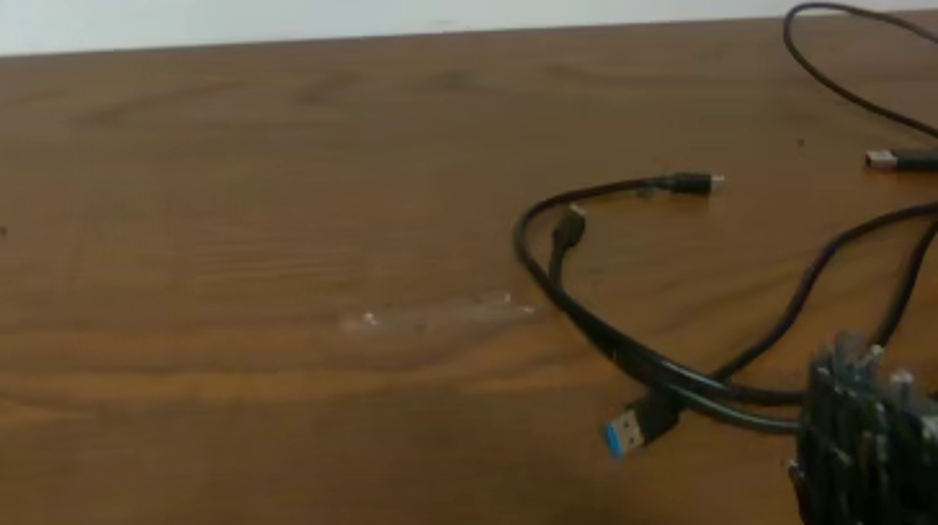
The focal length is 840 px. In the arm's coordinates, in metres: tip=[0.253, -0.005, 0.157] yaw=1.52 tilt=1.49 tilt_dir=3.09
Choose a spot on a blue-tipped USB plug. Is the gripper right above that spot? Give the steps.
Blue-tipped USB plug: pixel (645, 428)
Going straight down, the gripper lands: below the picture
Offset right in the picture ≈ 0.103 m
Offset up in the picture ≈ 0.151 m
Picture right, in the arm's axes = (cos(yaw), sin(yaw)) = (cos(1.52), sin(1.52)) = (0.051, 0.999)
Picture up, in the arm's axes = (-sin(yaw), cos(yaw)) = (-0.999, 0.051)
Move = offset right × picture right + offset up × picture up = 0.103 × (0.051, 0.999) + 0.151 × (-0.999, 0.051) = (-0.146, 0.111) m
New position = tip + move = (0.253, -0.005) + (-0.146, 0.111) = (0.107, 0.106) m
Distance to move = √((-0.146)² + 0.111²) = 0.183 m
Lined up (within 0.02 m)? 0.183 ≥ 0.02, so no
